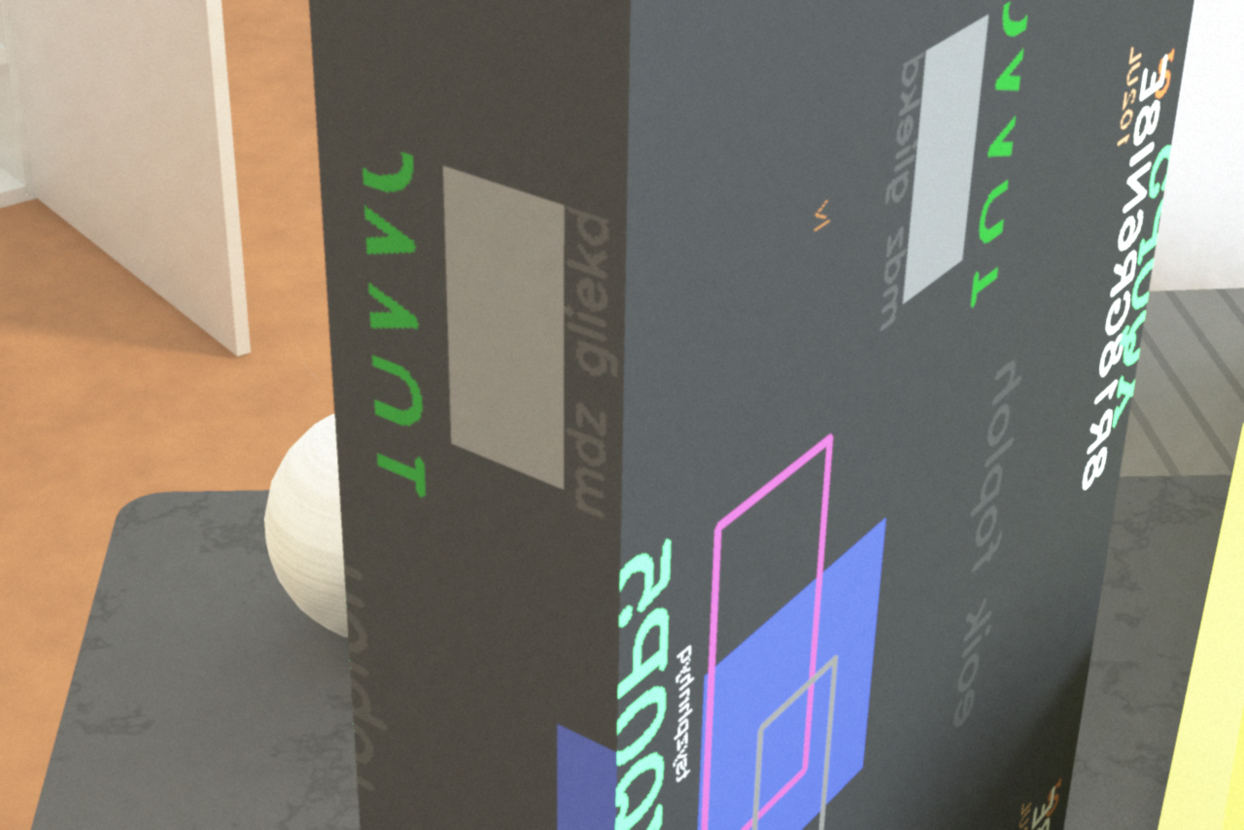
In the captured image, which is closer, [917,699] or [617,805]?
[617,805]

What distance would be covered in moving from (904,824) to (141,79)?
166.1cm

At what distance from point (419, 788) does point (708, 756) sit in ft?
0.159

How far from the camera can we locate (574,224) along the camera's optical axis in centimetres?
28.1

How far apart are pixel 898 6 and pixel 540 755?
127mm

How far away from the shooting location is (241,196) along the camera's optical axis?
2297 mm

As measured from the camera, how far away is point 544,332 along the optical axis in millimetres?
293

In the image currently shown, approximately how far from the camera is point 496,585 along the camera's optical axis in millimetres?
321

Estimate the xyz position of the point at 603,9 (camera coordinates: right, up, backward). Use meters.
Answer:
(-0.002, 0.050, -0.263)

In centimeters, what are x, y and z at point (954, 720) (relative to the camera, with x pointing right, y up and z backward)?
(6.9, -6.3, -44.0)

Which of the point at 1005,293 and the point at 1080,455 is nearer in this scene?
the point at 1005,293

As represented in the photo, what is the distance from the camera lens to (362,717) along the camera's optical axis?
35.5 centimetres

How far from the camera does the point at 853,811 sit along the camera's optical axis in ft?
1.341

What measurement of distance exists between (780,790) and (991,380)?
8.6 centimetres

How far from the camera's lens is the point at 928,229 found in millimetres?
353

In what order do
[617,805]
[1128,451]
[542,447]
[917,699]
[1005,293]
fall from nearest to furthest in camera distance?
[542,447], [617,805], [1005,293], [917,699], [1128,451]

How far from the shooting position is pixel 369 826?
367 millimetres

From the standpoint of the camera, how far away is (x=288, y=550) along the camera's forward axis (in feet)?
1.867

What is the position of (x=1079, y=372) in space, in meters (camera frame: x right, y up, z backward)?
(0.093, 0.009, -0.435)

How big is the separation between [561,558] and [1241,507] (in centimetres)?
27.2

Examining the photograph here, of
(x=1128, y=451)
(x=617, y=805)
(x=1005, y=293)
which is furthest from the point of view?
(x=1128, y=451)

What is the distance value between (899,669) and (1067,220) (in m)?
0.091
